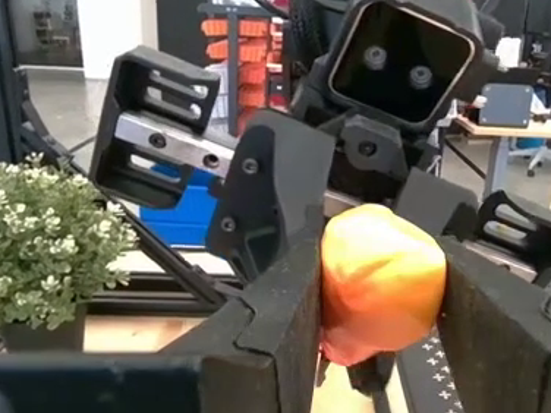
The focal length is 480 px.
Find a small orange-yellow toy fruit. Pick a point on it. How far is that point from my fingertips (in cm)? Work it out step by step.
Where the fingertips would meet: at (372, 256), depth ≈ 10.9 cm
Small orange-yellow toy fruit: at (381, 255), depth ≈ 8.7 cm
Forward = object depth - fingertip depth = 8.7 - 10.9 = -2.2 cm
Right of the fingertips ≈ 0.0 cm
Down from the fingertips ≈ -0.4 cm
Straight-line distance = sqrt(forward^2 + right^2 + down^2) = sqrt((-2.2)^2 + 0.0^2 + (-0.4)^2) = 2.2 cm
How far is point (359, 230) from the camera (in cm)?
9.2
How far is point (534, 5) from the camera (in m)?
4.542
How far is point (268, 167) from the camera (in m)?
0.159
